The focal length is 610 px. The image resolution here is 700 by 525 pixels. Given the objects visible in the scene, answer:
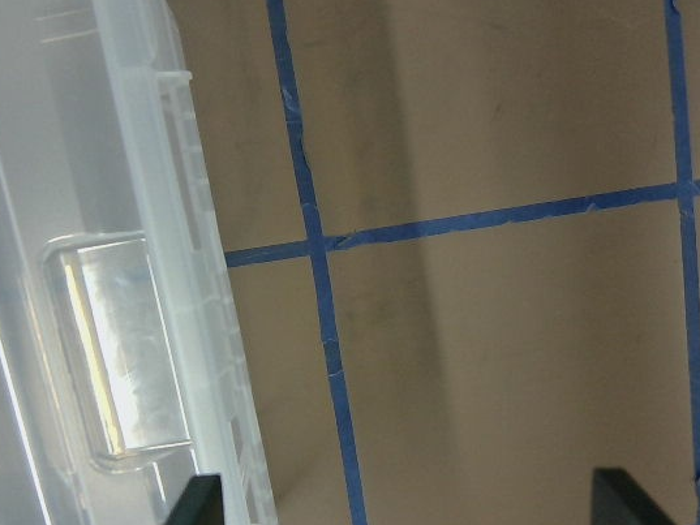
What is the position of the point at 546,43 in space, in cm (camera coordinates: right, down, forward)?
(12.0, -13.3, 36.8)

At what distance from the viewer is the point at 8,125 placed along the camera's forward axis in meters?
0.358

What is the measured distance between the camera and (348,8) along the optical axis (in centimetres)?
36.1

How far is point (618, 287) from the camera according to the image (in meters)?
0.392

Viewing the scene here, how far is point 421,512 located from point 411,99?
0.896 ft

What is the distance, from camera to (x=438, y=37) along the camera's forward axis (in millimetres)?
365

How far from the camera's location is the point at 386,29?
364mm

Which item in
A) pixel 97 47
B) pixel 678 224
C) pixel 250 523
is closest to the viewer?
pixel 250 523

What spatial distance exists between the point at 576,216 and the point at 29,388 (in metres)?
0.358

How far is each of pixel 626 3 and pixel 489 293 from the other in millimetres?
196

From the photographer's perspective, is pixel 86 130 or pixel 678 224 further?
pixel 678 224

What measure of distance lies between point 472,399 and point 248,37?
0.880 ft

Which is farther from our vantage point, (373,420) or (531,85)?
(373,420)

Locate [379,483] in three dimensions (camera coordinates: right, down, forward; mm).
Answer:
(20, 149, 407)

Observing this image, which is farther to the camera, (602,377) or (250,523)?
(602,377)

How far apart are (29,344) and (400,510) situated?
26.2 cm

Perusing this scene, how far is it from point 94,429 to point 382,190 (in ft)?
0.774

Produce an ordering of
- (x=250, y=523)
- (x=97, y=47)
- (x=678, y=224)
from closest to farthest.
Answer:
(x=250, y=523) < (x=97, y=47) < (x=678, y=224)

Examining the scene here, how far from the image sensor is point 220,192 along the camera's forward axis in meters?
0.375

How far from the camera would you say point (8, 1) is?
0.350m

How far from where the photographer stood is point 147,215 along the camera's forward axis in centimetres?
21.0

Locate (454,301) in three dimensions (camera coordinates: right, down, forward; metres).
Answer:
(0.067, 0.025, 0.390)

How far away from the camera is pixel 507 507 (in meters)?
0.412
